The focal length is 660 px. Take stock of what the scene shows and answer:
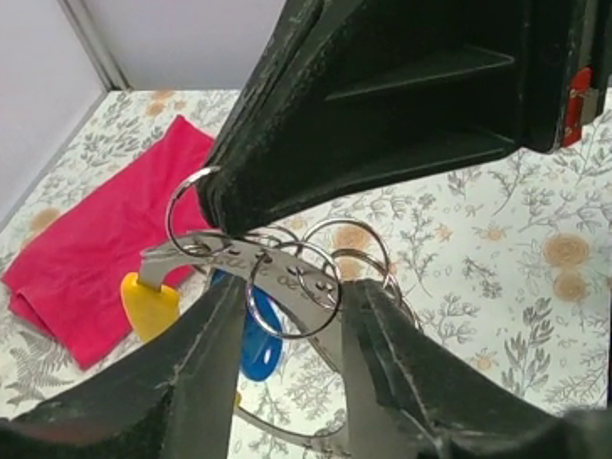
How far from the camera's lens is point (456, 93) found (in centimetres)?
16.6

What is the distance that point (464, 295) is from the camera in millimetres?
588

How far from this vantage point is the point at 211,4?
0.868m

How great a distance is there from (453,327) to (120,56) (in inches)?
27.24

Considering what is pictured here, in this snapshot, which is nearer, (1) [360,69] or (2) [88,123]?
(1) [360,69]

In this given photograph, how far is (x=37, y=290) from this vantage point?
68.1 centimetres

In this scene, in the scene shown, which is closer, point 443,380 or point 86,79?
point 443,380

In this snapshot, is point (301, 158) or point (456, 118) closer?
point (301, 158)

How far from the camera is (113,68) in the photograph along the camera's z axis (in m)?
1.005

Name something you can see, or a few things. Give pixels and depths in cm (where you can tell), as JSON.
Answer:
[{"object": "keyring", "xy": [268, 266]}, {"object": "big red cloth", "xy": [108, 253], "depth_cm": 71.3}, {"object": "yellow tag", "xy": [150, 303]}, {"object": "blue tag", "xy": [263, 348]}]

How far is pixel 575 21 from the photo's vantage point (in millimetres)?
144

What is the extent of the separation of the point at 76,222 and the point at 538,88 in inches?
26.97

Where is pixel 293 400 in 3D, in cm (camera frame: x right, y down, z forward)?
(-1.1, 14.6, 56.1)

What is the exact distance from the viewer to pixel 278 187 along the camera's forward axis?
14.9 centimetres

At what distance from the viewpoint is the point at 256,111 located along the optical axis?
5.67 inches

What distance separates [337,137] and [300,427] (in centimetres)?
43.2

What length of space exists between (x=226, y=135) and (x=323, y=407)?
0.438m

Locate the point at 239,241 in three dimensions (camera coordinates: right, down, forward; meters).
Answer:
(-0.016, 0.003, 0.154)
